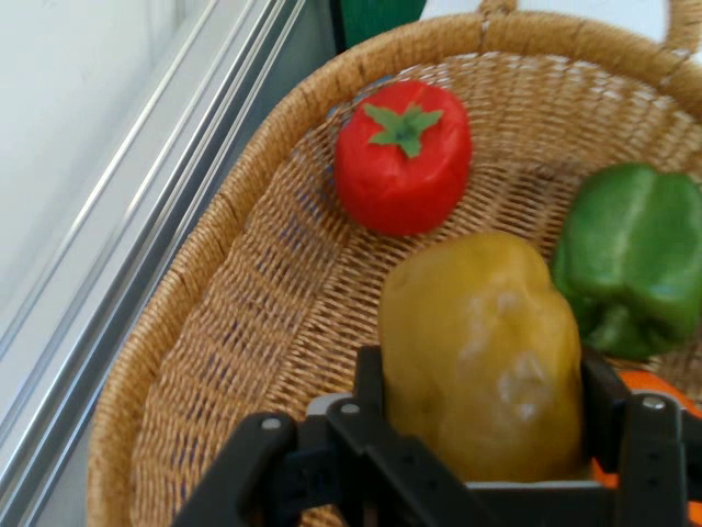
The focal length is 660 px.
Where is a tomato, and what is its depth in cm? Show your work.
Pixel: (402, 156)
Edge pixels: (389, 233), (415, 80)
Span in the image = √((415 − 389)² + (233 − 80)²) = 155 px
Physical span ≈ 7.8 cm
Distance = focal length × physical span / span in the image = 660 × 7.8 / 155 = 33.2 cm
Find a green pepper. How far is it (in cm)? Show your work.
Pixel: (634, 259)
Edge pixels: (626, 164), (626, 359)
Span in the image = 359 − 164 = 195 px
Physical span ≈ 9.1 cm
Distance = focal length × physical span / span in the image = 660 × 9.1 / 195 = 30.8 cm
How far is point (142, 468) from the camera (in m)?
0.283
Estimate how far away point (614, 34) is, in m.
0.333
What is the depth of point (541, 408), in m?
0.146
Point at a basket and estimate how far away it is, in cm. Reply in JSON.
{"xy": [208, 329], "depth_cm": 32.0}
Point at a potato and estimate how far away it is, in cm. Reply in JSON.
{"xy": [483, 351], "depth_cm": 14.9}
